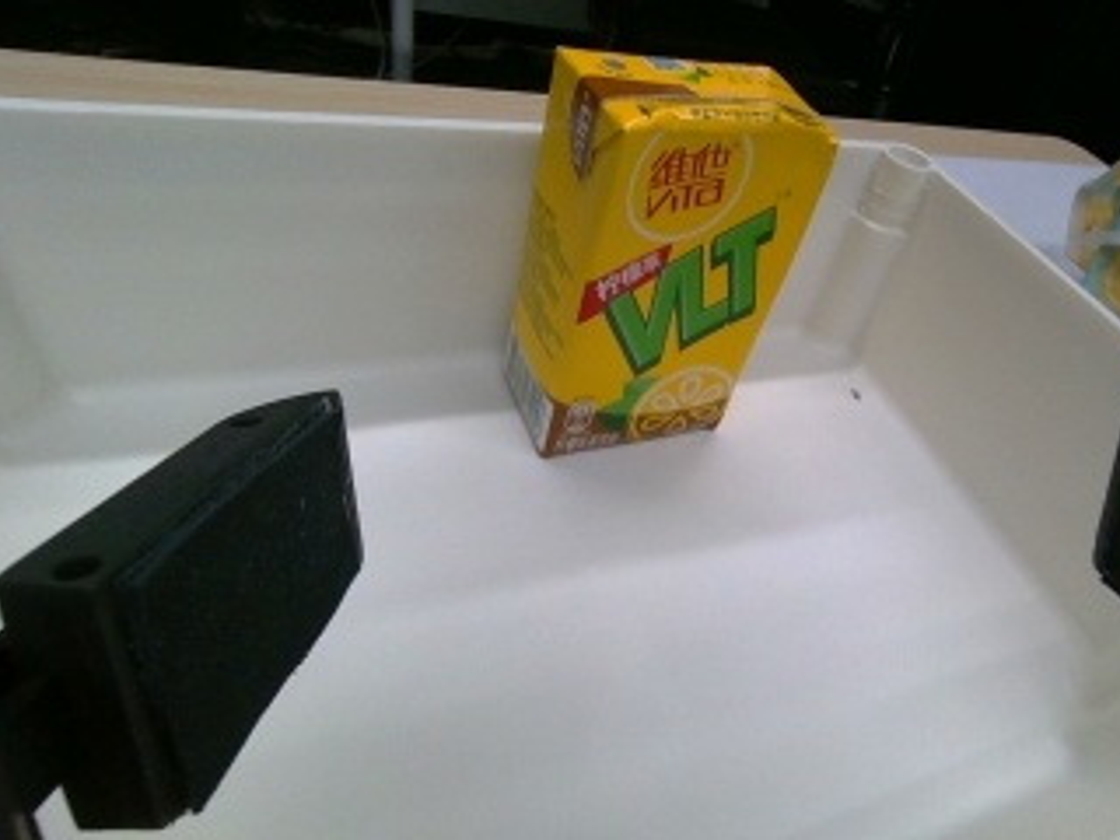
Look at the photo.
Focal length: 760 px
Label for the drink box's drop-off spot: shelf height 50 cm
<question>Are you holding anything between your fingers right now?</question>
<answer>No, nothing is held.</answer>
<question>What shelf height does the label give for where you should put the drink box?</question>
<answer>The label gives a shelf height of 50 cm.</answer>
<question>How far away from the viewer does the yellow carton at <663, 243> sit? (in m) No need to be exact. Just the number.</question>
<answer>0.19</answer>
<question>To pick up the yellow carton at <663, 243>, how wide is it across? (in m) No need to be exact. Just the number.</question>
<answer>0.07</answer>
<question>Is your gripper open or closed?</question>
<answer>Open</answer>
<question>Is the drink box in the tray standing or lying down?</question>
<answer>Standing</answer>
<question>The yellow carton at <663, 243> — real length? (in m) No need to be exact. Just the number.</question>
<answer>0.11</answer>
